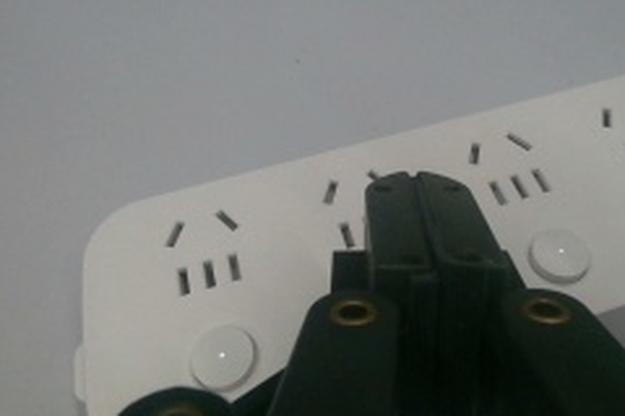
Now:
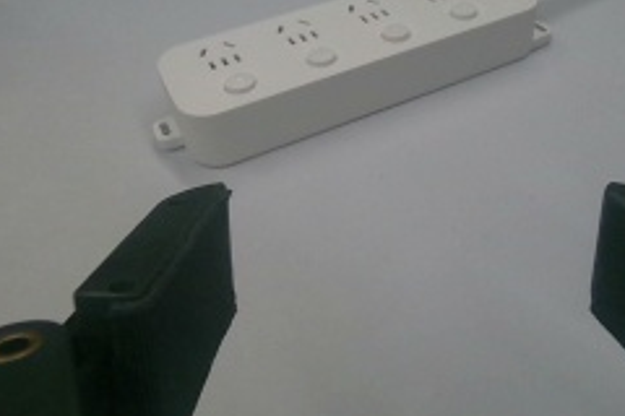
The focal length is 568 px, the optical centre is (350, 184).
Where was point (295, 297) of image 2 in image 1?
out of view
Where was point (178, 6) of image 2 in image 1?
[192, 28]
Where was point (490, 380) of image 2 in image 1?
out of view
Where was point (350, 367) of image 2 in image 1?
out of view
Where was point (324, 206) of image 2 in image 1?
out of view
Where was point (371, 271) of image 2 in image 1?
out of view
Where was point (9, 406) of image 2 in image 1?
on the gripper
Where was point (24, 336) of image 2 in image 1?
on the gripper
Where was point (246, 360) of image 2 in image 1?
out of view
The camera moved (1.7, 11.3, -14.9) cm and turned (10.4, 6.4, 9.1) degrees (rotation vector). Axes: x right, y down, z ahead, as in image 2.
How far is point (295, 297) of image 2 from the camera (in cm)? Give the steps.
In image 1: out of view, so can't triangulate
Depth by eye ≈ 21.8 cm
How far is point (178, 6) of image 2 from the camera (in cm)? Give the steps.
In image 1: (192, 28)
Lens distortion: small
Corrected for the turn = (192, 28) rotated by (-10.4, -6.4, -9.1) degrees = (112, 162)
Disparity in y = 162 - 6 = 156 px
Pixels from centre = 162 - 184 = -22 px
Depth = (focal length × move down - pixels from centre × move ahead) / disparity = (568 × 11.3 - (-22) × (-14.9)) / 156 = (6418.4 - 327.8) / 156 = 6090.6 / 156 = 39.0 cm
